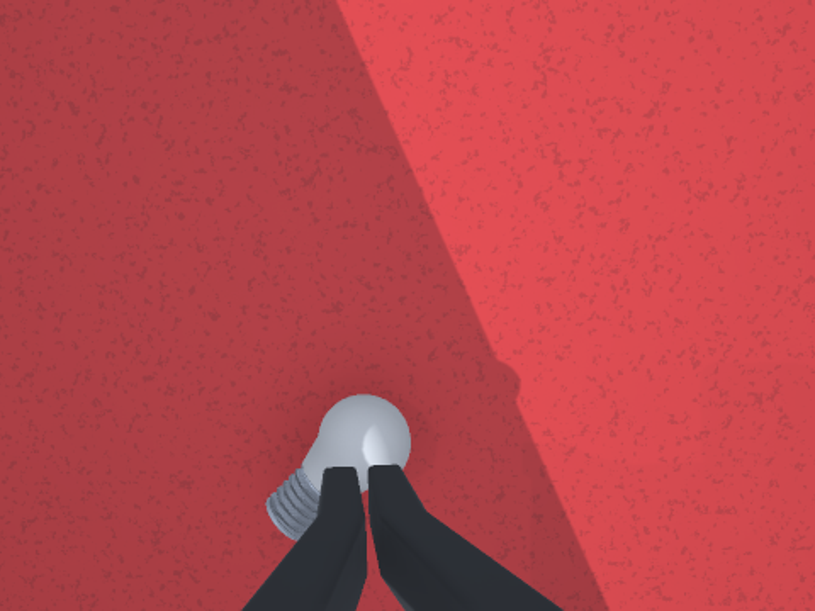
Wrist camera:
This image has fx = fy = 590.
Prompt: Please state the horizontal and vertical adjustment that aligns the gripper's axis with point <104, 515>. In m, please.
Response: 0.118m to the left; 0.084m down

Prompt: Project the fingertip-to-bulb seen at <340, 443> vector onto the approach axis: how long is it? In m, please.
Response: 0.111m

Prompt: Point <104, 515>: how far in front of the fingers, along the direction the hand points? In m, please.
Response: 0.157m

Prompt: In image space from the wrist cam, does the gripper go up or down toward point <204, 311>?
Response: up

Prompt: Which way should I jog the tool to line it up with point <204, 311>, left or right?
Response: left

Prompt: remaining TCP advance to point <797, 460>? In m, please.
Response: 0.137m

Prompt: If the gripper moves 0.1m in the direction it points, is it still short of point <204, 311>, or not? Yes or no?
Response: yes

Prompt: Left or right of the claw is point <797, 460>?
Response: right

